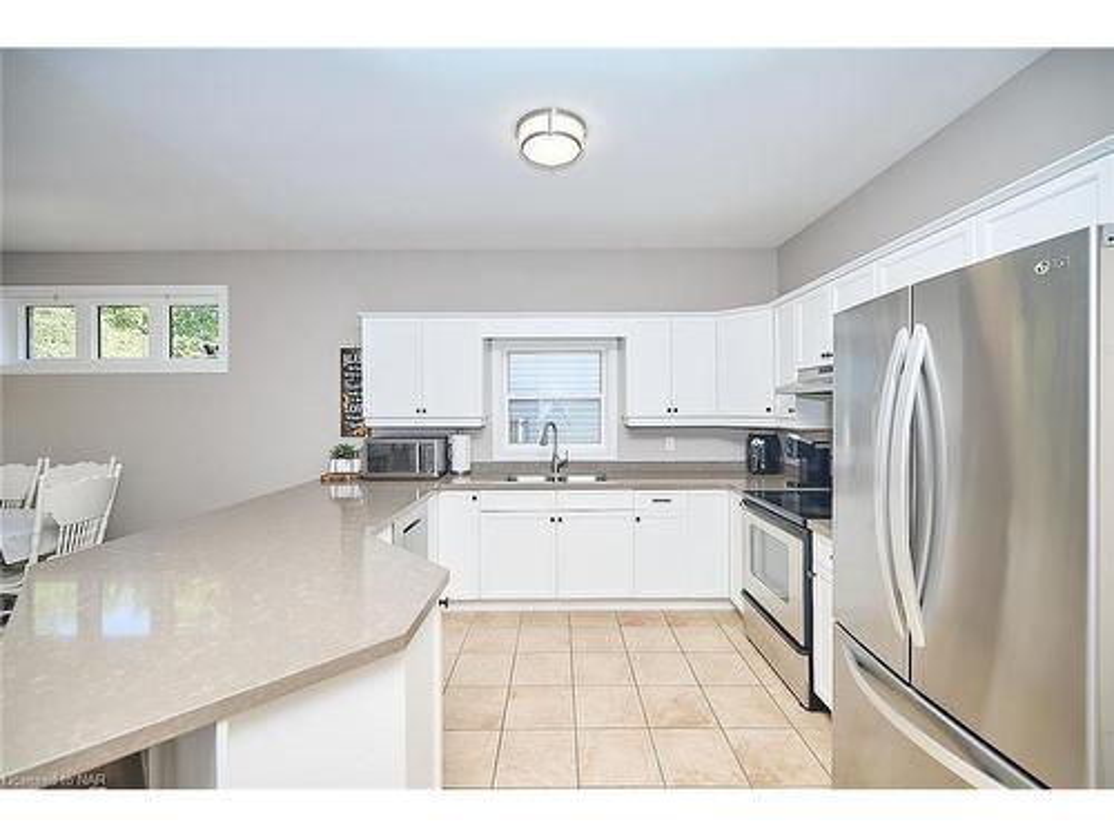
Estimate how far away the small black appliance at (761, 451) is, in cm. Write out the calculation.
Edge pixels: (763, 432), (763, 475)
True size ≈ 29.7 cm
Size in the image = 475 − 432 = 43 px
Focal length ≈ 560 px
Distance from the camera = focal length × true size / size in the image = 560 × 29.7 / 43 = 386.8 cm
